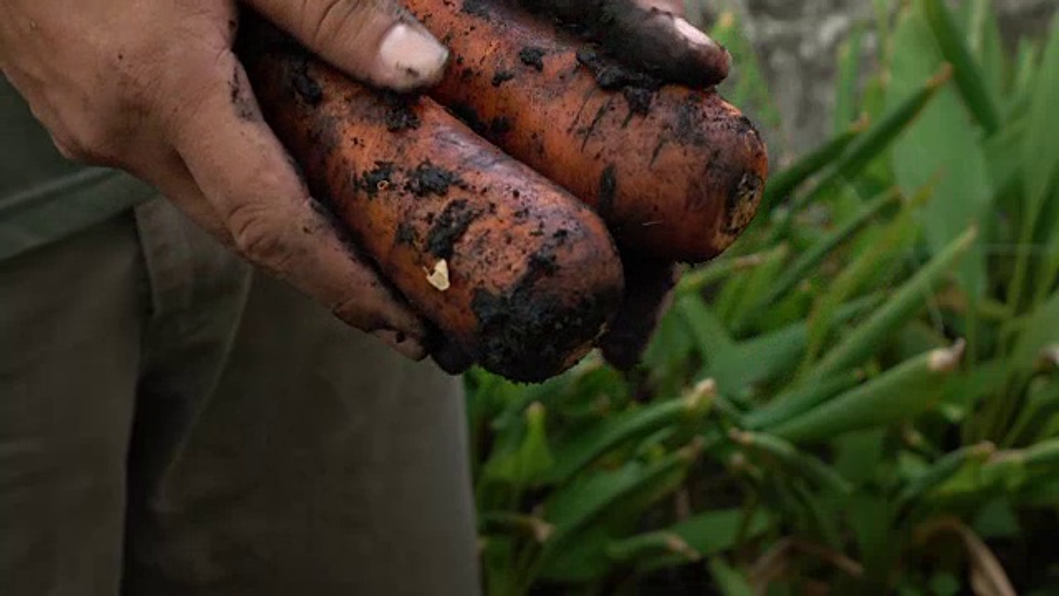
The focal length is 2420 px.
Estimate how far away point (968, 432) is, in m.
1.411
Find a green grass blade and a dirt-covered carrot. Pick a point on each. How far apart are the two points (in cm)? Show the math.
Green grass blade: pixel (877, 399), depth ≈ 120.8 cm
Dirt-covered carrot: pixel (445, 214), depth ≈ 65.3 cm
Offset across the image ≈ 20.9 cm
Depth offset = 120.8 - 65.3 = 55.5 cm
Distance = sqrt(offset across the image^2 + depth offset^2) = sqrt(20.9^2 + 55.5^2) = 59.3 cm
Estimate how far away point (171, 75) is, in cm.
66.4
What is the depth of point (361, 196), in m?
0.672
